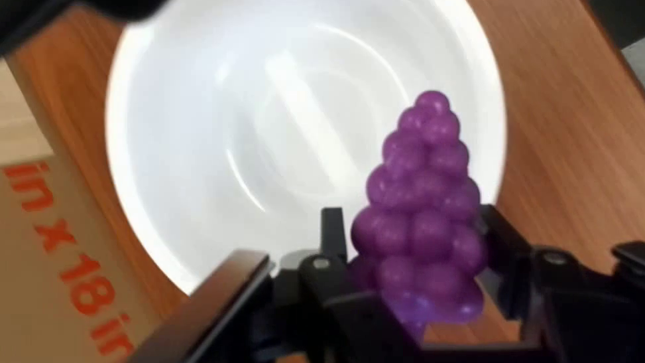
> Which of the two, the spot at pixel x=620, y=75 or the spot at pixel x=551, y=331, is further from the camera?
I think the spot at pixel x=620, y=75.
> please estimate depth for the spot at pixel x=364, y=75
Roughly 30.5 cm.
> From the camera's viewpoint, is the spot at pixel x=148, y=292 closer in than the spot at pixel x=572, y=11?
no
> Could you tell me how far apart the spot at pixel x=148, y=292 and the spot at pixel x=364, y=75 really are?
That's roughly 23.2 cm.
